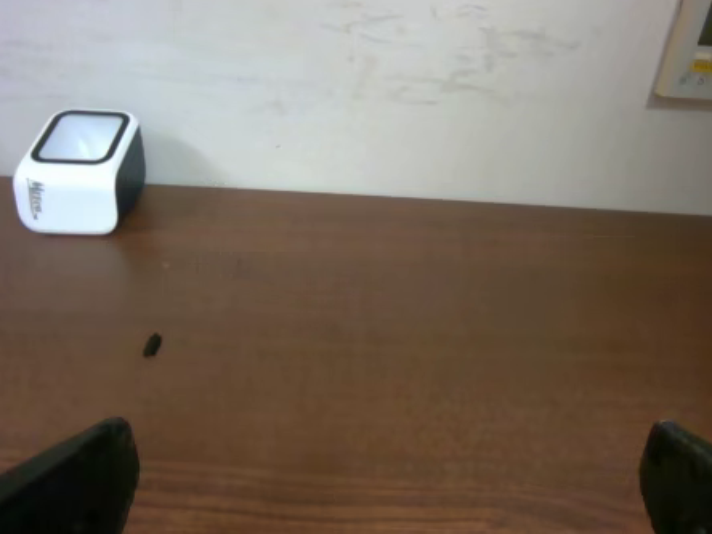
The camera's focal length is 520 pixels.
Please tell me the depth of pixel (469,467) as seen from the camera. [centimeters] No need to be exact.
29
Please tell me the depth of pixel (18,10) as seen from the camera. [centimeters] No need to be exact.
54
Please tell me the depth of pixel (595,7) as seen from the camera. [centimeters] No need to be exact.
51
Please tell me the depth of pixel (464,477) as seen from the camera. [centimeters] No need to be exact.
29
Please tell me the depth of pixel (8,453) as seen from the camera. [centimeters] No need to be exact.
30
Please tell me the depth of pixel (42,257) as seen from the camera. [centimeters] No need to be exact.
47
